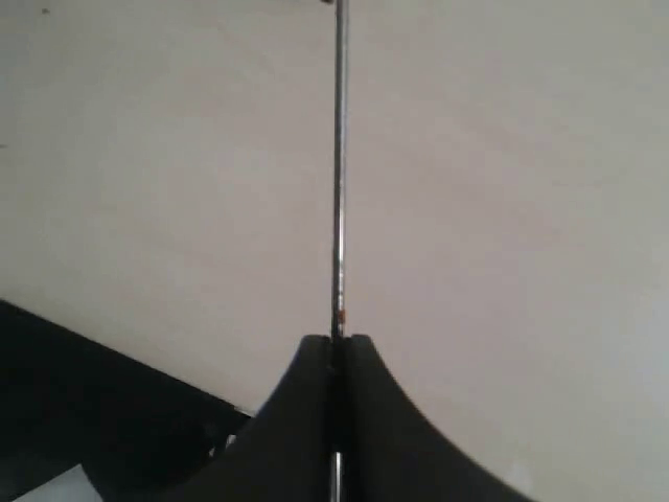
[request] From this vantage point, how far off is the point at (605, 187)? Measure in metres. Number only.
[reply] 0.259
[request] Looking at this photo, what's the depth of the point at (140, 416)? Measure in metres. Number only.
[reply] 0.352
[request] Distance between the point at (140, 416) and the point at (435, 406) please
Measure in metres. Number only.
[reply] 0.200
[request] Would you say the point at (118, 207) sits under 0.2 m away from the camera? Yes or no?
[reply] No.
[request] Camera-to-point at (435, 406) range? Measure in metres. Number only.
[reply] 0.290
